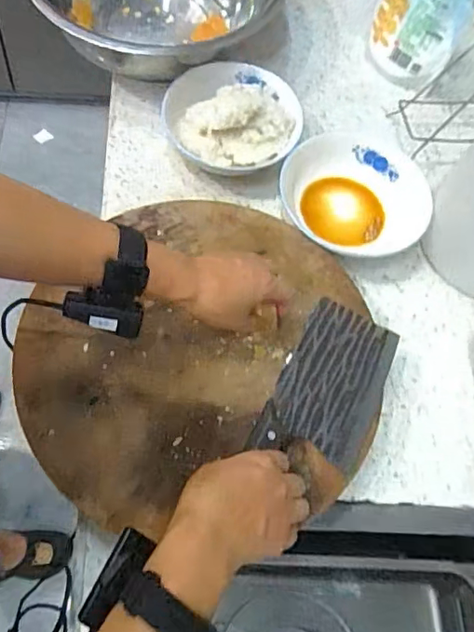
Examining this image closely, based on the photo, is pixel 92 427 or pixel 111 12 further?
pixel 111 12

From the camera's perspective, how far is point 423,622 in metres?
0.62

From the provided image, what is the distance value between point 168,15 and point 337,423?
66.1cm

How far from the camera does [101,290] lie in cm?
42.8

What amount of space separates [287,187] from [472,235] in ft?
0.73

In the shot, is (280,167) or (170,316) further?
(280,167)

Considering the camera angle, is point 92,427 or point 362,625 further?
point 362,625

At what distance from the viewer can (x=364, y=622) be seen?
628 millimetres

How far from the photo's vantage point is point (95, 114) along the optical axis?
1.63m

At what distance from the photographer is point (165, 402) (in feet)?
1.70

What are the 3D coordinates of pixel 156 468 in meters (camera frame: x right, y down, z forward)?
(-0.081, 0.141, 0.494)

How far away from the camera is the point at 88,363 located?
517mm

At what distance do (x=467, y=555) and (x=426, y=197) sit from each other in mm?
410

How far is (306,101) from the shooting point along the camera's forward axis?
2.568 feet

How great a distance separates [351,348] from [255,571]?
0.29m

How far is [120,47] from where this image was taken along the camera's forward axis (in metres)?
0.62

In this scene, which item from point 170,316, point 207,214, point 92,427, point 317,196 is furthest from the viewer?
point 317,196

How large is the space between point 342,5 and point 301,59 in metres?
0.17

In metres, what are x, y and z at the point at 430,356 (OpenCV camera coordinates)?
(0.209, 0.043, 0.649)

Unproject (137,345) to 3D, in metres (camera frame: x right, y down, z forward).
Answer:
(-0.108, 0.029, 0.533)

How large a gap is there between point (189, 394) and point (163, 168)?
32.0 centimetres

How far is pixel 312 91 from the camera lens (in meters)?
0.79

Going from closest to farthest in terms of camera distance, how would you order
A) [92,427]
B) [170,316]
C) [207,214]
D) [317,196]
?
1. [92,427]
2. [170,316]
3. [207,214]
4. [317,196]
